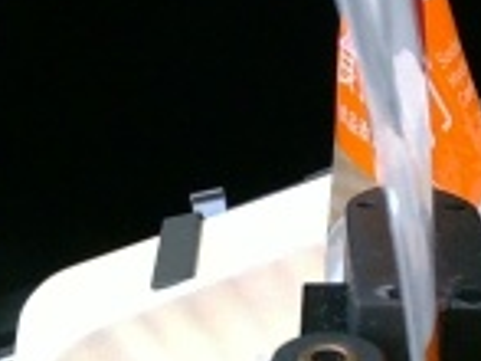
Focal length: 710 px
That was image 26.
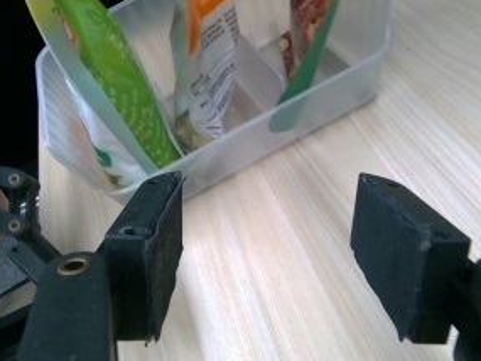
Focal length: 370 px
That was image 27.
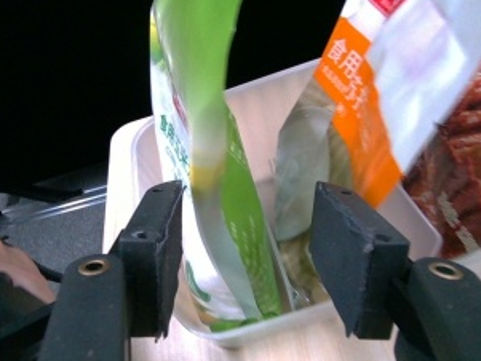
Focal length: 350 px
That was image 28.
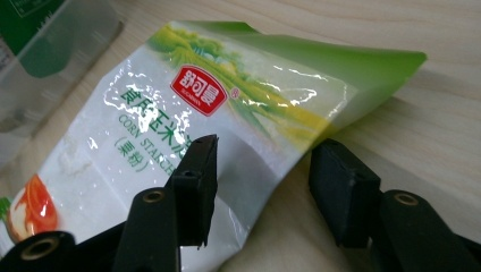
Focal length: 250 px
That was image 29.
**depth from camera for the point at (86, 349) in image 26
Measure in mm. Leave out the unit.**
218

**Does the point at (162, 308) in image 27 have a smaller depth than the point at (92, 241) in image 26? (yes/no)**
Yes

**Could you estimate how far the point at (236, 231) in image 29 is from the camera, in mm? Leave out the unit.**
92

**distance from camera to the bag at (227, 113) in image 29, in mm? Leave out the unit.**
99

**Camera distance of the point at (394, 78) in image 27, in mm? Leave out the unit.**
293

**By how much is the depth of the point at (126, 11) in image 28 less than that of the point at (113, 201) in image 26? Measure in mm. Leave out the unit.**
250

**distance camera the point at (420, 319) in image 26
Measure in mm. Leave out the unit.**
76

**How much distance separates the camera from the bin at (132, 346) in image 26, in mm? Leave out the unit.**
222

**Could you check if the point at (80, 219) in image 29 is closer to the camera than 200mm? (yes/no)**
Yes

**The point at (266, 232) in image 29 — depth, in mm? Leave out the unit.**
113

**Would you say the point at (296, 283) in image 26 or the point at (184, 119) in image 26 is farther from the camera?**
point at (184, 119) in image 26

